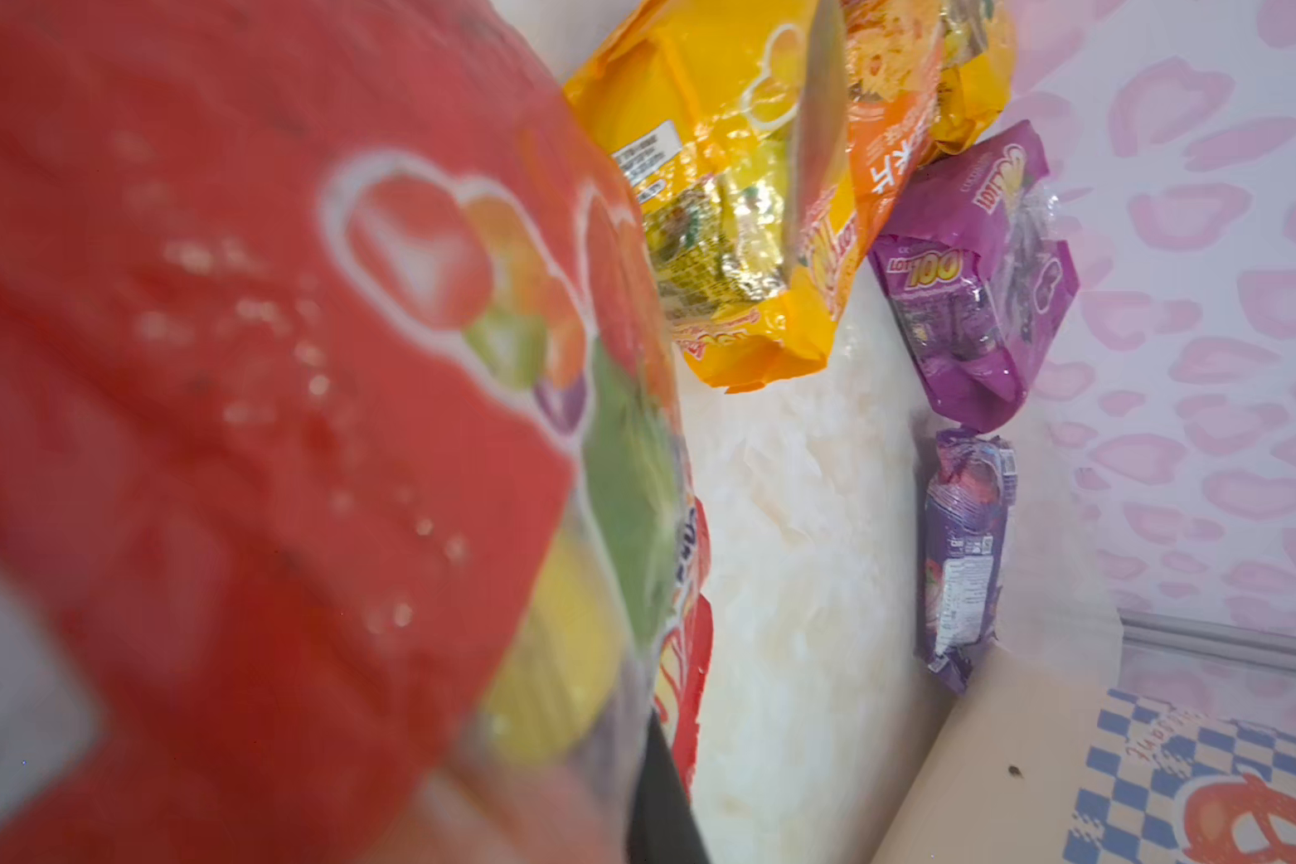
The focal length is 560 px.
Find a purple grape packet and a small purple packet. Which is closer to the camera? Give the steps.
Purple grape packet: pixel (976, 271), depth ≈ 33.3 cm
Small purple packet: pixel (970, 495), depth ≈ 37.2 cm
Compare the depths: 33.3 < 37.2
Answer: purple grape packet
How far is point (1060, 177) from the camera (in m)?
0.456
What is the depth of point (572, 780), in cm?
5.3
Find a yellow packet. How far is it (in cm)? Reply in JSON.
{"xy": [711, 91], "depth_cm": 17.9}
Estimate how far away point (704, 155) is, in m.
0.188
